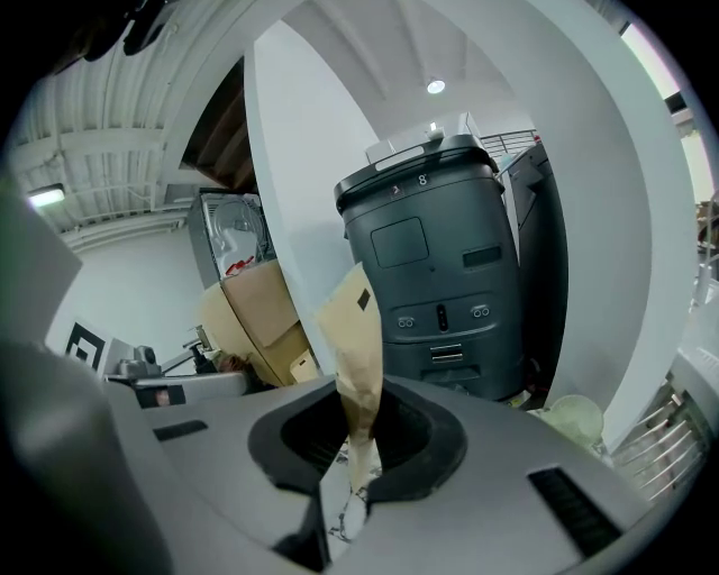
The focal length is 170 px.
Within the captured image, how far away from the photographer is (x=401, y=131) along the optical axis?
13.206 feet

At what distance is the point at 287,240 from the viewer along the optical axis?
0.550 meters

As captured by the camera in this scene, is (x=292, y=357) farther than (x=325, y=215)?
No

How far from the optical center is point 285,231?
541 millimetres

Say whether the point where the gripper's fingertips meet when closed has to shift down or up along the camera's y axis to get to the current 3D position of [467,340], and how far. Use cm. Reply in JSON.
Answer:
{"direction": "down", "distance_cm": 11.3}

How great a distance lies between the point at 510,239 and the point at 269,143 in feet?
2.962

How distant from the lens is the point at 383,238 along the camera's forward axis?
0.494 meters

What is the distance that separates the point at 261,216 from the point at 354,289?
169.2cm

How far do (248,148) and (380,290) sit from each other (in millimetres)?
2032

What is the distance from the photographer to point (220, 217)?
103.6 centimetres

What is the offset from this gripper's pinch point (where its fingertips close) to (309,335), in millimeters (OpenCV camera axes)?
(-202, 135, 535)

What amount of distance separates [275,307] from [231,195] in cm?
129.0

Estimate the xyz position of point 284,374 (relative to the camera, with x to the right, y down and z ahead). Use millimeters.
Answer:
(-298, 334, 579)

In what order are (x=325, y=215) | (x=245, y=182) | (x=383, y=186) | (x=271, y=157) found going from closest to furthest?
(x=383, y=186), (x=271, y=157), (x=325, y=215), (x=245, y=182)

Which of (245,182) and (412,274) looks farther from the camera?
(245,182)

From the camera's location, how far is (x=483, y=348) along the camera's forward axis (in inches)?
18.00

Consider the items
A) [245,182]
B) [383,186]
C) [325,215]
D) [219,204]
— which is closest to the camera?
[383,186]

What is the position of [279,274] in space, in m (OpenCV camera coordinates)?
(-0.316, -0.051, 0.606)

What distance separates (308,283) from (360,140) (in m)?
1.811

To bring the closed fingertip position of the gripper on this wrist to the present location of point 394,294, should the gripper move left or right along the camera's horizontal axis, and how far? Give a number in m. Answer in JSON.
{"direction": "right", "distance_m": 0.110}

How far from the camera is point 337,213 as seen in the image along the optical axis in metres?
0.832

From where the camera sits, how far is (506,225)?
0.387 meters

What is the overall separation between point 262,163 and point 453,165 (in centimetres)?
65.5

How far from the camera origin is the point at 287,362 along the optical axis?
593mm

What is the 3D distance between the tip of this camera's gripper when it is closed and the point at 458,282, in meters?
0.443

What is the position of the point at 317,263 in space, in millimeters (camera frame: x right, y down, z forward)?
(-177, -97, 650)
